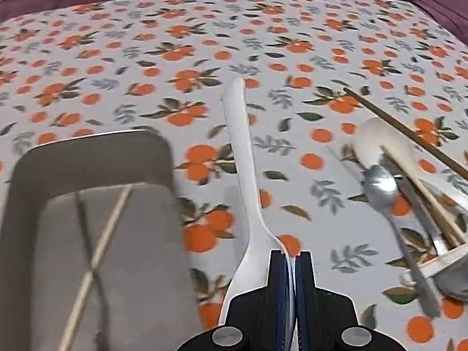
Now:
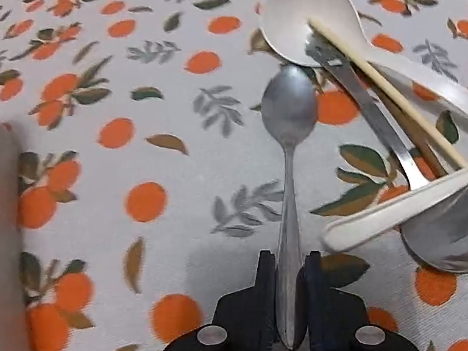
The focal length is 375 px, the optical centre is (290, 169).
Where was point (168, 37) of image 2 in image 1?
[283, 136]
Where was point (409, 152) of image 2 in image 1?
[438, 235]
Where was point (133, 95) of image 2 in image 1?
[266, 175]
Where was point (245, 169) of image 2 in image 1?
[347, 235]
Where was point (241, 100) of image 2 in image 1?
[341, 192]
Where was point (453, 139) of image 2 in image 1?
[464, 230]
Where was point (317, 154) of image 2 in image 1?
[389, 231]
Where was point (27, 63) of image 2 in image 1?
[162, 124]
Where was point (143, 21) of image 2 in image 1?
[261, 117]
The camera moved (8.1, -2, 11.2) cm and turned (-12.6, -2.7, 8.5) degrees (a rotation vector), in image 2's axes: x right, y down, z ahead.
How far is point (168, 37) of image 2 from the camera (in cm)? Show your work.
Same point in image 1: (283, 136)
Lens distortion: too large to triangulate
Estimated depth ~ 23.3 cm
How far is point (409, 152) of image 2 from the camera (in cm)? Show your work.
Same point in image 1: (438, 235)
Lens distortion: too large to triangulate
Estimated depth ~ 18.1 cm
